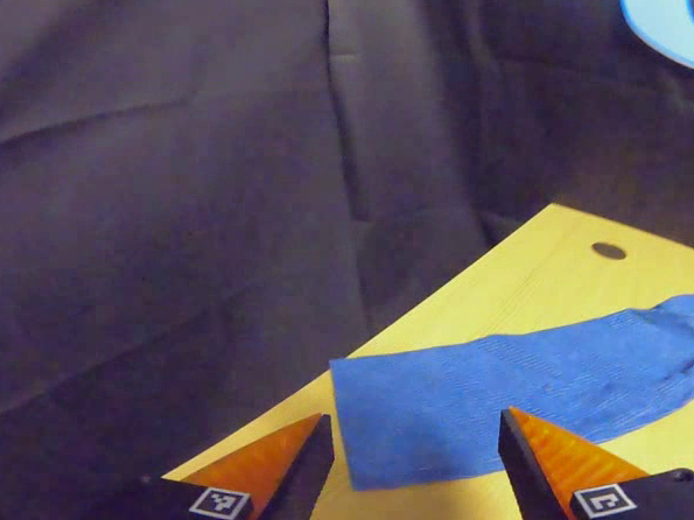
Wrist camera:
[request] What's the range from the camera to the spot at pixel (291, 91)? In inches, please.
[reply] 22.4 in
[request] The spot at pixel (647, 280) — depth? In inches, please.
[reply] 15.2 in
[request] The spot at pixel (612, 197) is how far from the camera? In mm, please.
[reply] 509 mm
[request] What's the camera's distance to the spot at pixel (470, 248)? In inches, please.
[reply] 31.4 in
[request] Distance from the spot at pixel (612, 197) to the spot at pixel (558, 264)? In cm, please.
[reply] 22.1 cm
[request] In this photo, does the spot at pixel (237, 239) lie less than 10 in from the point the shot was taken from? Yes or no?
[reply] no
